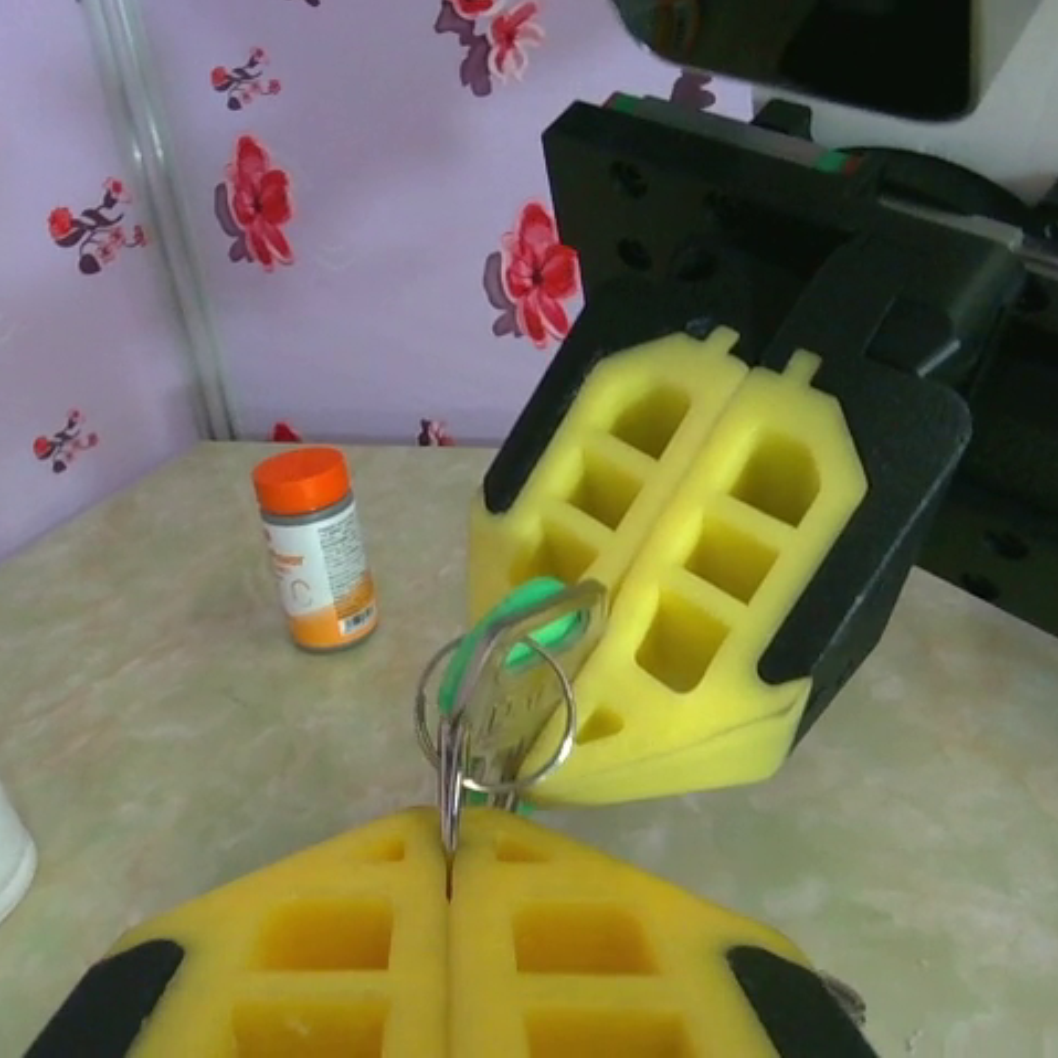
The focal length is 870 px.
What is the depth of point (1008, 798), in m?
0.339
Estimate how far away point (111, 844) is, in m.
0.386
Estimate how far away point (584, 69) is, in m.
0.644
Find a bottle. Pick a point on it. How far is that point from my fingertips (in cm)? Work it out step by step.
Where the fingertips would meet: pixel (449, 798), depth ≈ 9.5 cm
Bottle: pixel (303, 482), depth ≈ 45.8 cm
Forward = object depth - fingertip depth = 45.8 - 9.5 = 36.3 cm
Right of the fingertips ≈ -7.3 cm
Down from the fingertips ≈ -5.3 cm
Total distance = √(forward² + right² + down²) = √(36.3² + (-7.3)² + (-5.3)²) = 37.4 cm
